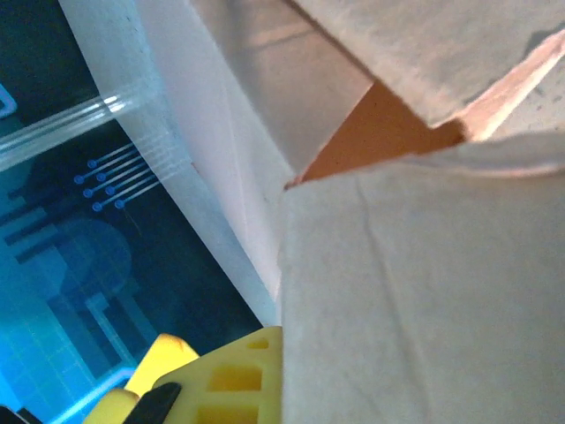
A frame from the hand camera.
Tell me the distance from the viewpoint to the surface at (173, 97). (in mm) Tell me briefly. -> The surface at (173, 97) sits 303mm from the camera.
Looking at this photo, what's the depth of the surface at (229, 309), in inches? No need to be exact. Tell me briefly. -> The surface at (229, 309) lies at roughly 28in from the camera.
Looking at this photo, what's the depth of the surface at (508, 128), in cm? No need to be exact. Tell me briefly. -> Looking through the camera, the surface at (508, 128) is about 9cm away.
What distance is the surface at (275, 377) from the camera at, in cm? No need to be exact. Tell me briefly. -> From where the picture was taken, the surface at (275, 377) is about 6cm away.
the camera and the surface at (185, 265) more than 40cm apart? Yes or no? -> Yes.
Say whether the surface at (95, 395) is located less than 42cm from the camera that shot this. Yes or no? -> No.
